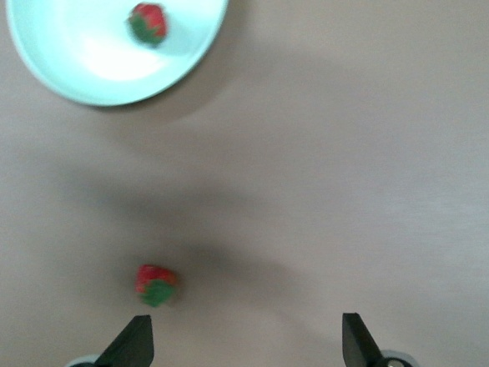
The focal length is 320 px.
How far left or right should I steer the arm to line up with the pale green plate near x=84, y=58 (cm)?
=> 15.5 cm left
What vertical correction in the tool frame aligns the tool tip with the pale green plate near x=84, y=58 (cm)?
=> 17.3 cm up
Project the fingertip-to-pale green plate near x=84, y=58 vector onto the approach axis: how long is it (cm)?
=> 14.8 cm
